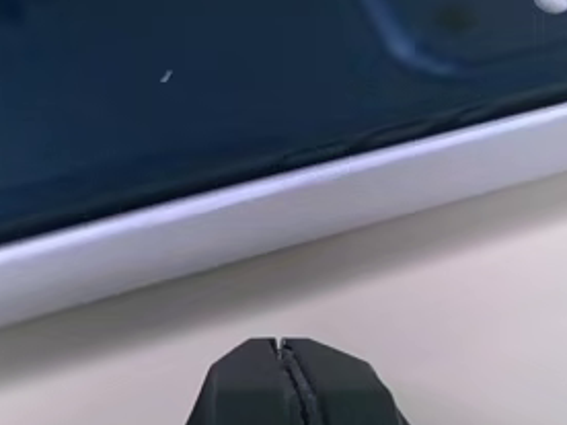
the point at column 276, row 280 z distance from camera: 12.5 cm
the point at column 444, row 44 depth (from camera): 13.4 cm
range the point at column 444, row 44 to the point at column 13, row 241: 7.4 cm
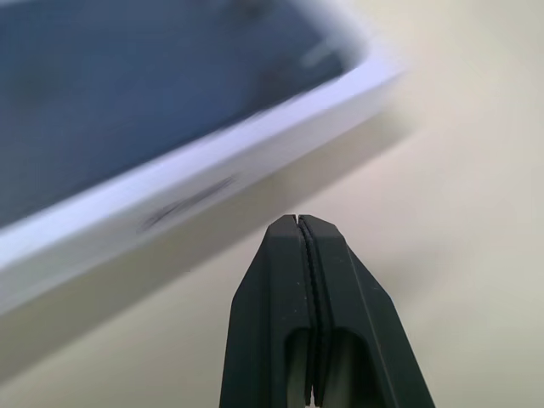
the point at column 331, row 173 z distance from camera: 12.8 cm
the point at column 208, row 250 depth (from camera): 10.4 cm
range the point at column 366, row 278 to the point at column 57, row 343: 8.9 cm
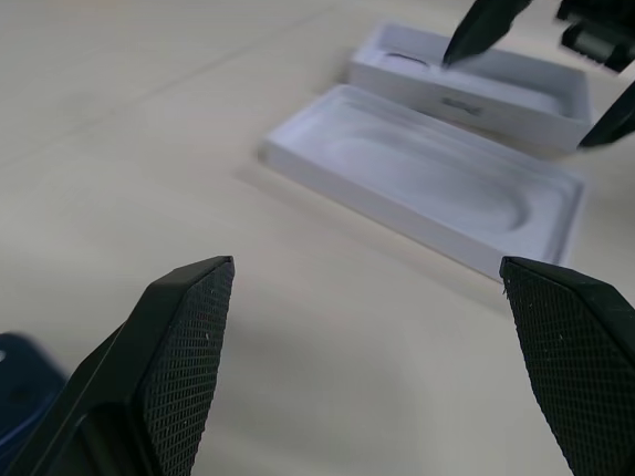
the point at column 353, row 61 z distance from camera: 32.0 cm
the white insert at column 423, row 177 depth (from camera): 26.2 cm
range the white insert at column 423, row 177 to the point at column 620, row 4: 12.6 cm
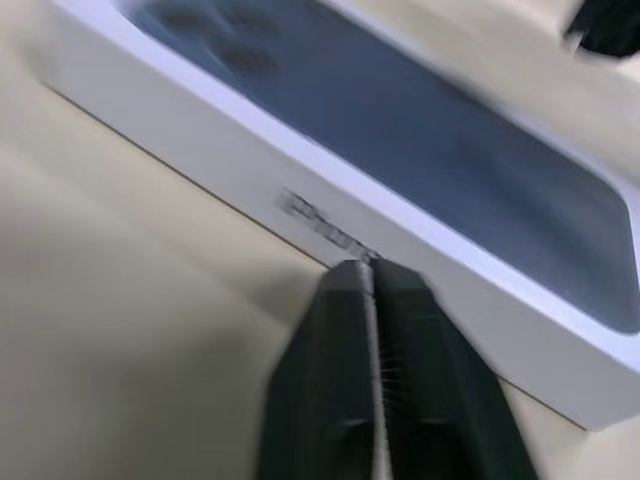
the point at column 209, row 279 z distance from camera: 10.8 cm
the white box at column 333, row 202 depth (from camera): 10.8 cm
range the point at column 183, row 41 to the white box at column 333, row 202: 5.7 cm
